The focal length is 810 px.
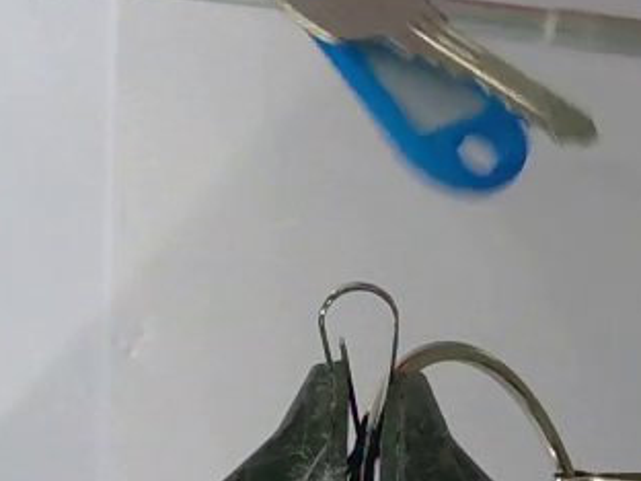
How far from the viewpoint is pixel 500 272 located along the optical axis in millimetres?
739

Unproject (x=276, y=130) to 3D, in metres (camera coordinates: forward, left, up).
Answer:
(0.722, 0.038, 0.096)

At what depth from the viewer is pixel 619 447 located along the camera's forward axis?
76.8cm

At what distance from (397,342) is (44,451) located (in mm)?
363

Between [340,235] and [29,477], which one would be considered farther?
[29,477]

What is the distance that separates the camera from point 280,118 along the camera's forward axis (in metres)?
0.720

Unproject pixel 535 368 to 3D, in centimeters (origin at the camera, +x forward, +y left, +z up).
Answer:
(75.6, -20.6, -12.3)

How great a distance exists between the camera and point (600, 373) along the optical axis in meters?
0.754

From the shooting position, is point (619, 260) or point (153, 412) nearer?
point (619, 260)

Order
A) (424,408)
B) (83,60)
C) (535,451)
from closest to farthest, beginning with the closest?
(424,408) < (83,60) < (535,451)

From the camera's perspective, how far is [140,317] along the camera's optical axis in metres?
0.763

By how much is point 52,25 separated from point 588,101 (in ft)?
1.542

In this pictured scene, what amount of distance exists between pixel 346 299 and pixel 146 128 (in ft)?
0.770

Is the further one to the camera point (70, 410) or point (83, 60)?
point (70, 410)

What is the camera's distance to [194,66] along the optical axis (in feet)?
2.345

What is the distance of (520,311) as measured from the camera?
746 mm

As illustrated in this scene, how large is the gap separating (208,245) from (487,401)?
304 millimetres

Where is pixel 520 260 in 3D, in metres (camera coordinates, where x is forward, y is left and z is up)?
(0.736, -0.186, -0.018)

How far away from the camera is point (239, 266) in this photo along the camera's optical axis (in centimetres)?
74.9

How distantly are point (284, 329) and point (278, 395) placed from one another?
6.7cm

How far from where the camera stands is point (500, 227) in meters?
0.731

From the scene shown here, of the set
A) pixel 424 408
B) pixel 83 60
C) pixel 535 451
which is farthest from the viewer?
pixel 535 451

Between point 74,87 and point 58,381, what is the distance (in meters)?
0.276
